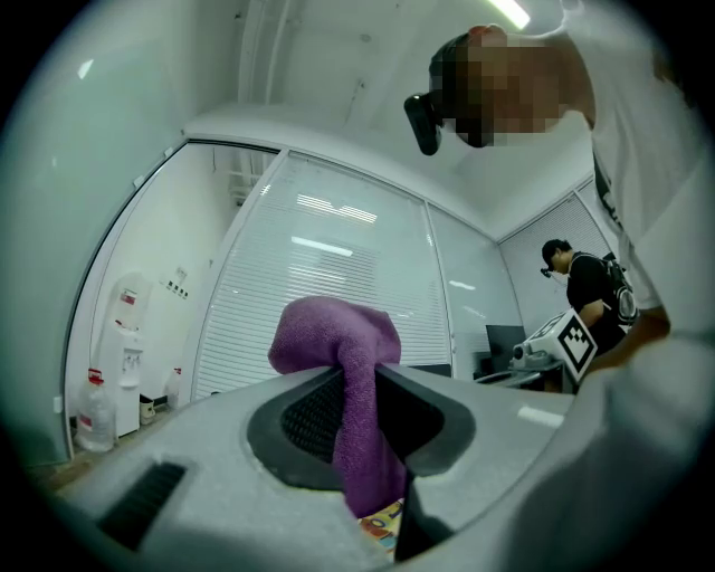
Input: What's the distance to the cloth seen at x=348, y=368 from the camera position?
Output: 9.4 cm.
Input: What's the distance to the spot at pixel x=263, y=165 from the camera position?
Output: 192.0 cm.
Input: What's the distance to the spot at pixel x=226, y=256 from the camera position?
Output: 63.2 cm.
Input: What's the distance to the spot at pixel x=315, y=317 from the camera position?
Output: 11.1 cm.
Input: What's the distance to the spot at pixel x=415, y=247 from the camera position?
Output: 112.0 cm.
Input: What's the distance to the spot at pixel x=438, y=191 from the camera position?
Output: 167.8 cm.
